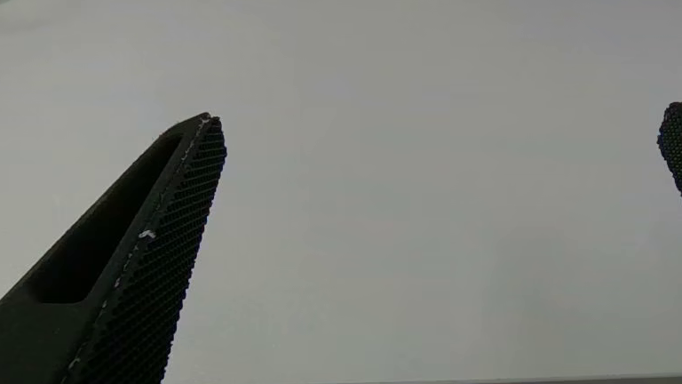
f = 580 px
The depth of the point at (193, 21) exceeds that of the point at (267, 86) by 6.1 cm.
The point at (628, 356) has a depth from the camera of 21.4 cm.
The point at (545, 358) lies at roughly 21.8 cm from the camera.
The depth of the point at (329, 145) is 31.1 cm.
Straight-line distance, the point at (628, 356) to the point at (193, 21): 34.4 cm.
